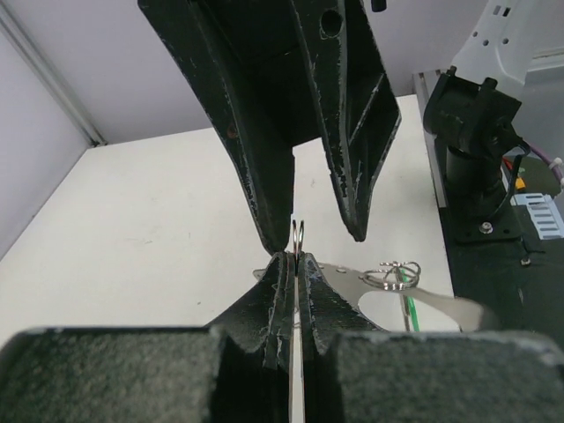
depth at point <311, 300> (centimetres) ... 9
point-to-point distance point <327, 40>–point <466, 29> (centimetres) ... 62
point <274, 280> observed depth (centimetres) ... 11
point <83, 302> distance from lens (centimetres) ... 53
